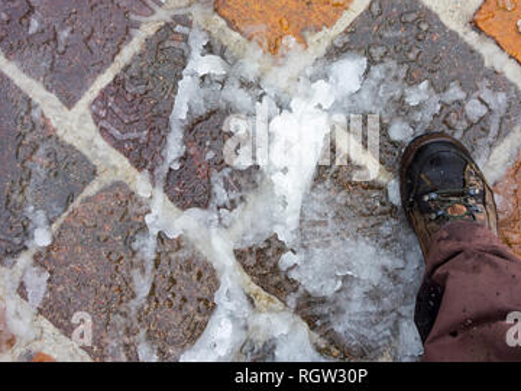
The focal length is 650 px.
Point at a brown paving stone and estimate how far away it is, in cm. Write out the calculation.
Location: (112, 287)
Edge pixels: (60, 229), (197, 338)
Apparent span = sqrt((197 - 60)^2 + (338 - 229)^2) = 175 px
Real span ≈ 19.1 cm
Depth = focal length * real span / apparent span = 650 * 19.1 / 175 = 70.9 cm
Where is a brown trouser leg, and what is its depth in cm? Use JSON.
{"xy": [486, 303], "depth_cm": 60.3}
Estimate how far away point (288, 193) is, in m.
0.713
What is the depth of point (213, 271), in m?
0.709
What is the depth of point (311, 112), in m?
0.712
